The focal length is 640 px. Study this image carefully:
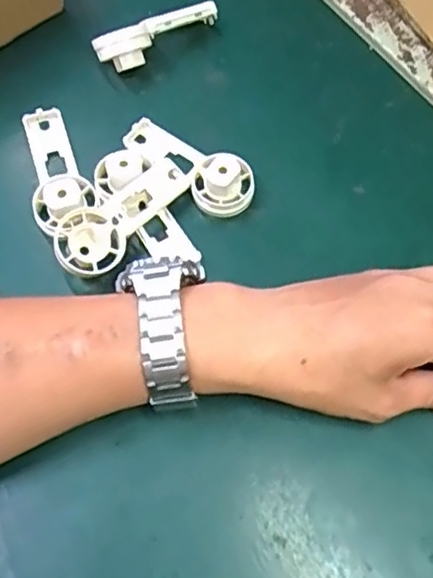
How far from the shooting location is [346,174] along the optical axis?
1.378ft

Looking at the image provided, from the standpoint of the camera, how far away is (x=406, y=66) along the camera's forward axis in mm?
462

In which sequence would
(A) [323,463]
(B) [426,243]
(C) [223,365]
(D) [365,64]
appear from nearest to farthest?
(C) [223,365] → (A) [323,463] → (B) [426,243] → (D) [365,64]

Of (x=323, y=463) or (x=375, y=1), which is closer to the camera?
(x=323, y=463)

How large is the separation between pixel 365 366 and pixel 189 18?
0.285 metres

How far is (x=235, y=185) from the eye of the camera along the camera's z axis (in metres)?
0.396

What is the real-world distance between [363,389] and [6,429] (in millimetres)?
175

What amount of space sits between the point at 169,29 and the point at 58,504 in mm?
316

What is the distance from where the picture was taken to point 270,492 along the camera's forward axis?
1.114ft

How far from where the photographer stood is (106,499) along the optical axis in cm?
34.3

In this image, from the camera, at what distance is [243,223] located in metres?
0.413

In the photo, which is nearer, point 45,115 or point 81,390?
point 81,390

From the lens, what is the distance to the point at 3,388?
30.8 centimetres

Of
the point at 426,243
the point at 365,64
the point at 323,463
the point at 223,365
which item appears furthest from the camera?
the point at 365,64

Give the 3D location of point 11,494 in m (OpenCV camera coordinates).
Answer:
(-0.106, 0.107, 0.349)

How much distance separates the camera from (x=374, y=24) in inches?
18.87

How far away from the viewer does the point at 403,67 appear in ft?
1.514

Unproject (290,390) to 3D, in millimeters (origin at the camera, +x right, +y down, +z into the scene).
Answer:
(38, 51, 322)

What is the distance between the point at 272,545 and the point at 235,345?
10.7 centimetres

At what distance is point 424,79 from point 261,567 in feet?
1.143

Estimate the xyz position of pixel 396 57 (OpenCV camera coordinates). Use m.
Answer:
(0.136, -0.176, 0.465)

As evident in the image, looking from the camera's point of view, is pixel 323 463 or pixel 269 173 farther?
pixel 269 173

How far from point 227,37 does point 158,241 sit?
175 mm
